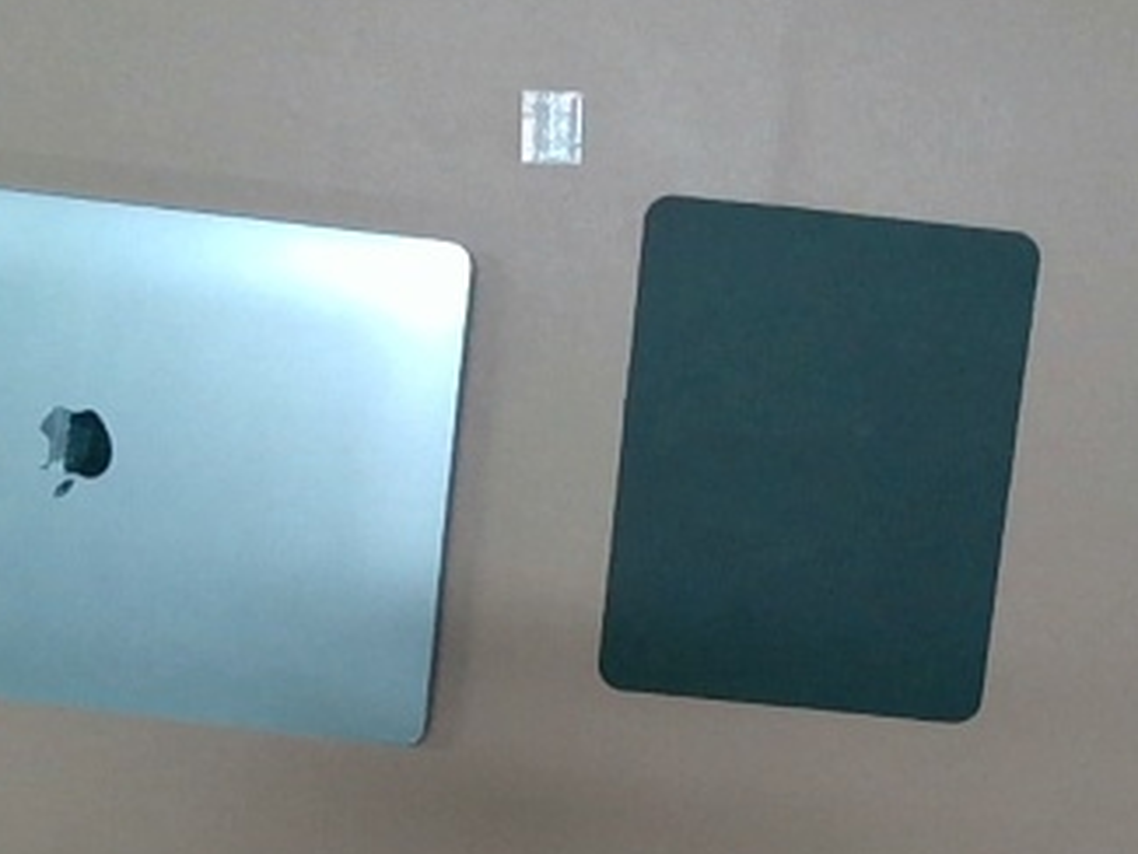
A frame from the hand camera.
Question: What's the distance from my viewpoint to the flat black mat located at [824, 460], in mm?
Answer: That's 566 mm.

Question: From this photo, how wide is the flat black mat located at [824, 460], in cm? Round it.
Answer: My estimate is 16 cm.

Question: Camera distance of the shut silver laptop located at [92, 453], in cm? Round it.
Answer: 56 cm, roughly.

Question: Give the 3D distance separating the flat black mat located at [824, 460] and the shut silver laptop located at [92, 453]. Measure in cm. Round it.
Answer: About 30 cm apart.

